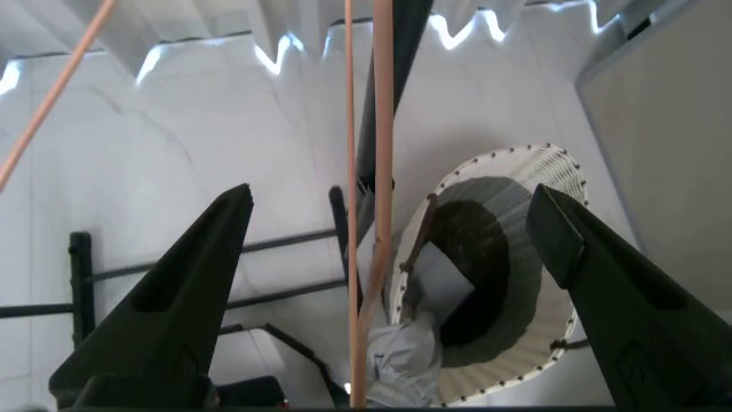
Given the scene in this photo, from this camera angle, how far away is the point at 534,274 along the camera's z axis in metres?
0.809

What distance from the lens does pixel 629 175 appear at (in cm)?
113.4

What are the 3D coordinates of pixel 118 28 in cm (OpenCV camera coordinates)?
(-65.9, -48.1, 98.0)

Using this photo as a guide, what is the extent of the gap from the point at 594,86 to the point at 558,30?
0.253 meters

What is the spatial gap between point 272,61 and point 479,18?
28.07 inches

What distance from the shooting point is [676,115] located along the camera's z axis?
0.981 m

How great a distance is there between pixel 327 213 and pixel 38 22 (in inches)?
36.71

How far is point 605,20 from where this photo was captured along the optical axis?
1.291m

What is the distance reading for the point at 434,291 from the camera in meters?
1.040

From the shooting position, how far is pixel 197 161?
3.571 ft

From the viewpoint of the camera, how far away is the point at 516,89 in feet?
4.015

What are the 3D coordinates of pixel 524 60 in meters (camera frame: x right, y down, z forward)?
(0.548, -0.501, 1.249)

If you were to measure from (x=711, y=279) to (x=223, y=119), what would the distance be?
56.50 inches

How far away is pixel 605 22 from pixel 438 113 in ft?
2.385

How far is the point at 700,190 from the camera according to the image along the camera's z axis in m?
0.954

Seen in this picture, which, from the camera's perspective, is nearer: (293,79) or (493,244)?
(493,244)

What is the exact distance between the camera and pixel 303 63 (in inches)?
46.32

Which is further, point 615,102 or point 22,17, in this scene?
point 615,102

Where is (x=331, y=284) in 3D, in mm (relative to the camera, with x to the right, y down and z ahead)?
(-91, 217, 1041)

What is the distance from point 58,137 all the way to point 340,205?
0.848m
